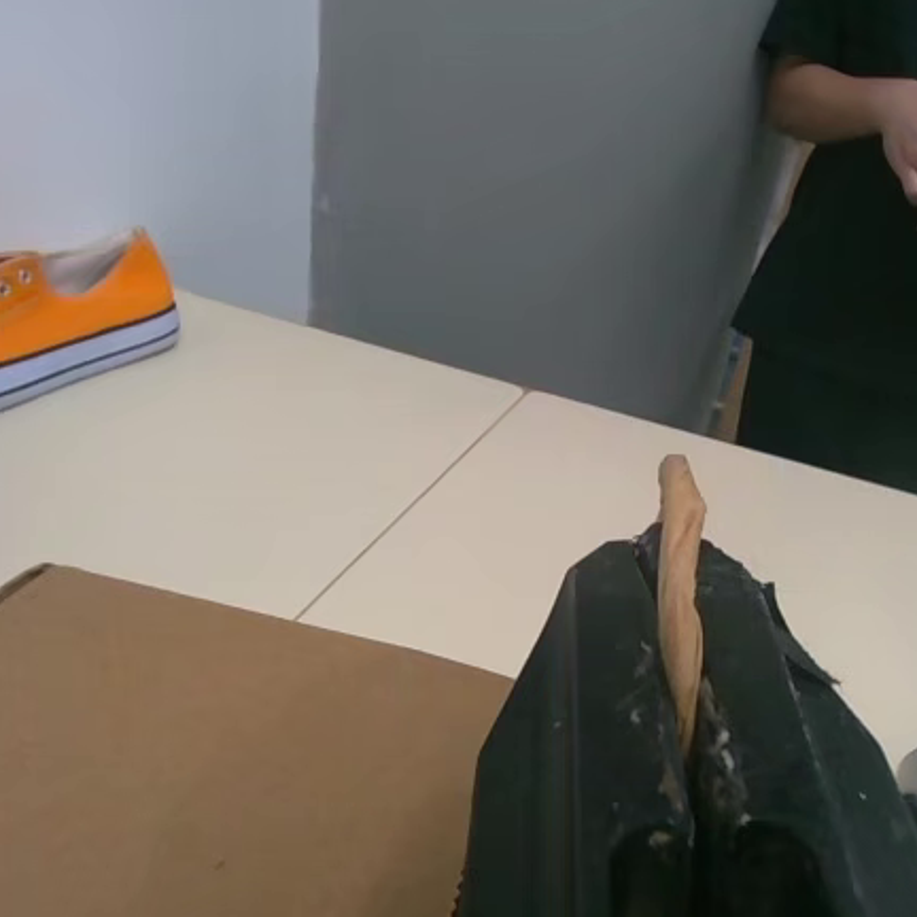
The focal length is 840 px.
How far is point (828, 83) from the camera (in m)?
0.843
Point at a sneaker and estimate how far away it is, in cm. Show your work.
Location: (9, 327)
Opposite edges: (5, 255), (47, 390)
Size in pixels = sqrt((47 - 5)^2 + (390 - 255)^2) = 141 px
Physical size: about 8.6 cm
Distance from the camera = focal length * physical size / size in pixels = 840 * 8.6 / 141 = 51.2 cm
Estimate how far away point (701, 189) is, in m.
0.920
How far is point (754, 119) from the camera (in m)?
0.907
